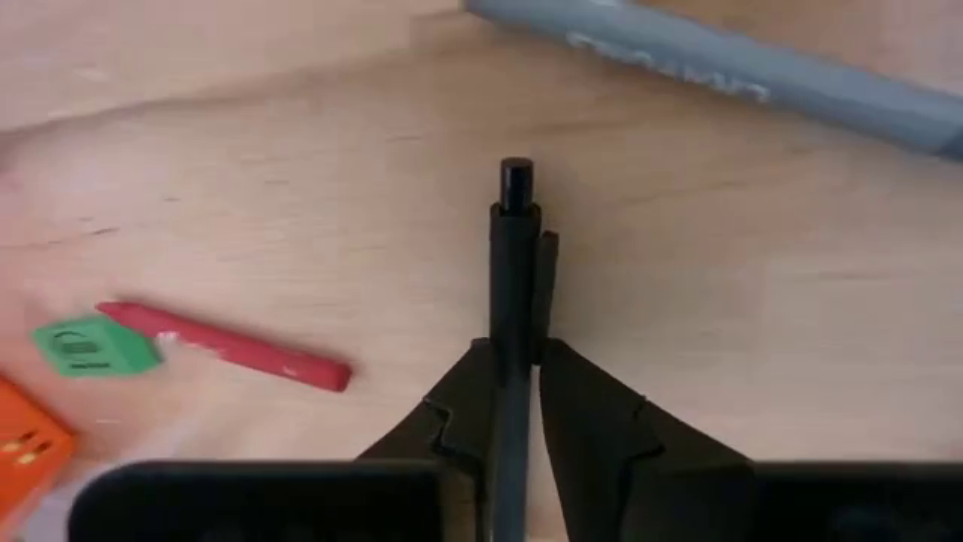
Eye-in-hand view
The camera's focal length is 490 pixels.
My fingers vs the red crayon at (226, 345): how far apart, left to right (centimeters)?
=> About 8.4 cm left.
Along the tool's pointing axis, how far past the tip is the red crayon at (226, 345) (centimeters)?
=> Something like 3.1 cm.
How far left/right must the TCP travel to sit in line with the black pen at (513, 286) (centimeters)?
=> 0.3 cm left, roughly.
